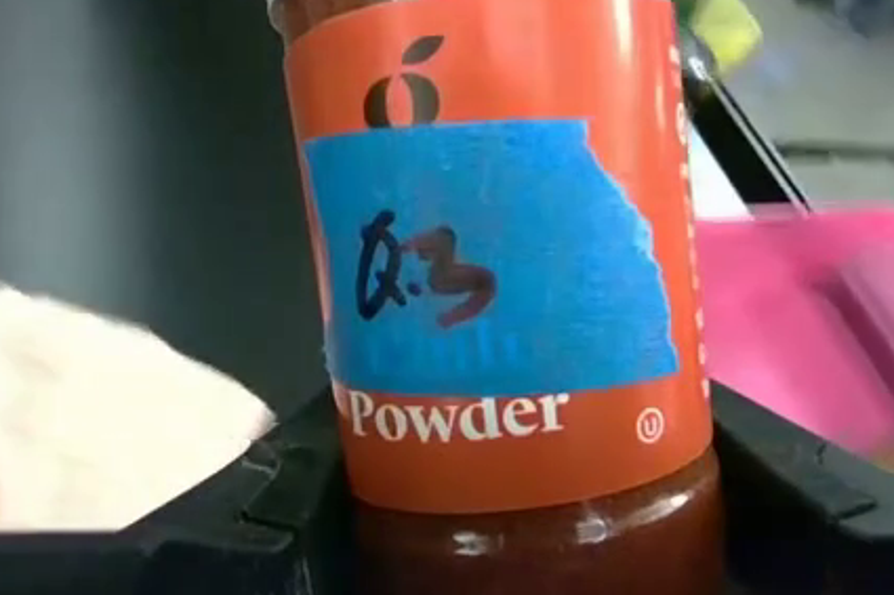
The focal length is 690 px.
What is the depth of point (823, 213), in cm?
34.5
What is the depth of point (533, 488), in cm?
6.4
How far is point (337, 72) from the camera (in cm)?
6.8
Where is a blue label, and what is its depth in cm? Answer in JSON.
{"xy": [495, 278], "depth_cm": 6.4}
